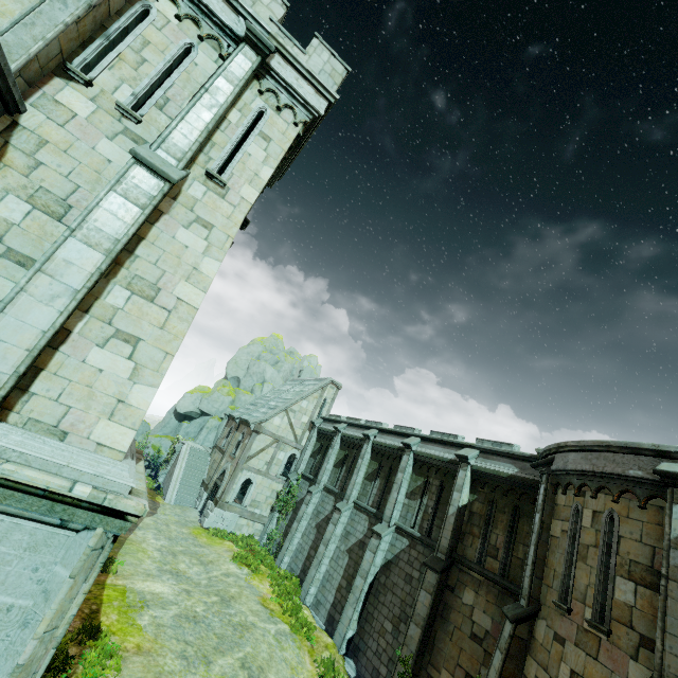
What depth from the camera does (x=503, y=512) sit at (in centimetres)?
1311

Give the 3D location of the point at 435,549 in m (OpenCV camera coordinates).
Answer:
(4.01, 8.71, 14.04)

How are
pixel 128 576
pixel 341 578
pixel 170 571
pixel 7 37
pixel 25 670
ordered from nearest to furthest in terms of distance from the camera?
pixel 25 670 → pixel 7 37 → pixel 128 576 → pixel 170 571 → pixel 341 578

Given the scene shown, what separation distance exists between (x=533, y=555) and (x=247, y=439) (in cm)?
2040

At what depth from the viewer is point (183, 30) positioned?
7.68m

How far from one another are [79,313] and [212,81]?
18.9 ft

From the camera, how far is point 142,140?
6.99 meters

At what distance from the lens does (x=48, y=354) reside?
5.59 metres

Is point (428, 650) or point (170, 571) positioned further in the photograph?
point (170, 571)

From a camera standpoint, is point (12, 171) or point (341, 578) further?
point (341, 578)

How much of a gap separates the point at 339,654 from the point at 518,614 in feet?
30.3

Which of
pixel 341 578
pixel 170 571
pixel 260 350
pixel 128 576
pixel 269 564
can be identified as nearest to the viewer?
pixel 128 576

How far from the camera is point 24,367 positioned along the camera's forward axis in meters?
5.03

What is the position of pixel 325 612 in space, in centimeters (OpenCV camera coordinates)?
(-66, 1359, 1683)

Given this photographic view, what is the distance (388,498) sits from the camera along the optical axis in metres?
18.1

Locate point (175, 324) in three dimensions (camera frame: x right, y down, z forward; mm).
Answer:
(-3240, -283, 6711)

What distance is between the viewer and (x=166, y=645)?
10.3 metres

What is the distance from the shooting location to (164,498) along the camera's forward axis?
25.7 meters

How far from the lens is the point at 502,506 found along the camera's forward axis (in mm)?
13242

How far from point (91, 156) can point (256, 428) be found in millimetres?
21446

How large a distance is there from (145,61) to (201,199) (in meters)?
3.03

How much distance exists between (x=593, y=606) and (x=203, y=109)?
1426 cm

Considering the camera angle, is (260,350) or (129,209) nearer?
(129,209)
